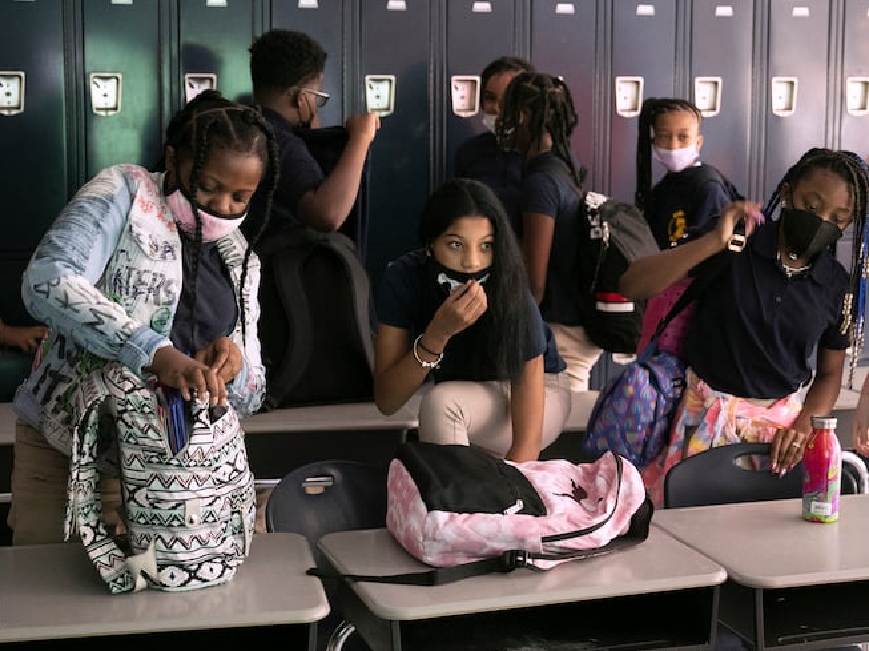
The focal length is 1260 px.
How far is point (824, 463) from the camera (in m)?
2.54
